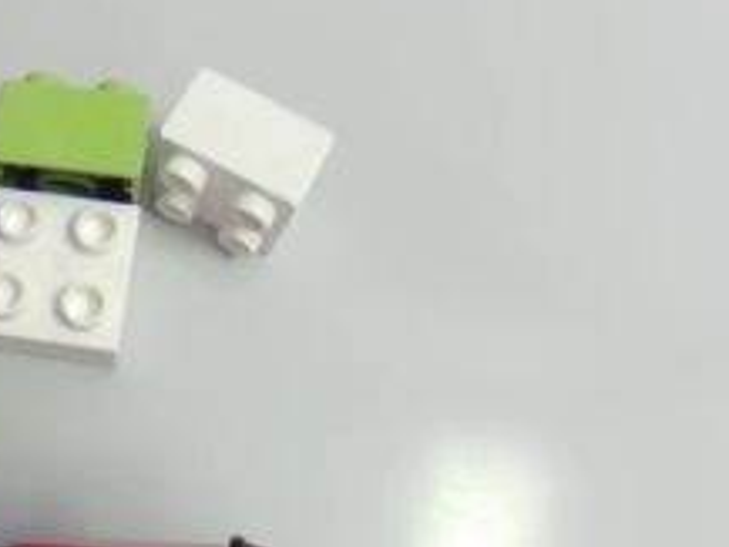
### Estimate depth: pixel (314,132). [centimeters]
15.7cm

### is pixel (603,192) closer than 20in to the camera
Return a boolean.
true

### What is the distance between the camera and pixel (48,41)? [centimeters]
17.8cm

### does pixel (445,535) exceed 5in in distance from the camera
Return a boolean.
true

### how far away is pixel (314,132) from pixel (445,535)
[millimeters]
95mm

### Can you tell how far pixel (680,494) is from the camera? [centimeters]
19.8cm

